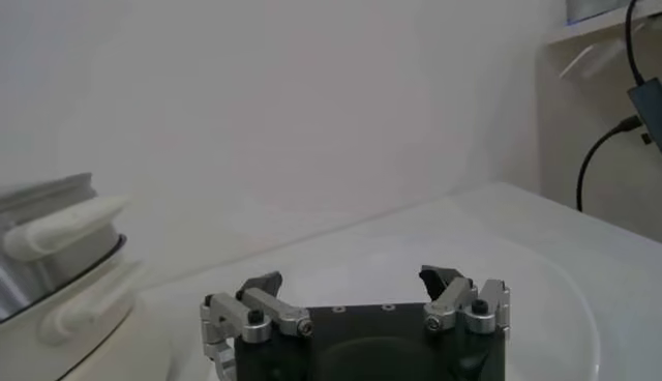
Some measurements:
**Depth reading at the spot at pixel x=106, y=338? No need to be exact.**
29 centimeters

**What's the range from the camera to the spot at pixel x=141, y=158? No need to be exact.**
56 centimeters

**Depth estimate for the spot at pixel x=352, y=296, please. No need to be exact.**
39 centimeters

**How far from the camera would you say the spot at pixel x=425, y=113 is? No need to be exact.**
57 centimeters

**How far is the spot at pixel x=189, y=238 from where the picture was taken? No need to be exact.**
62 centimeters

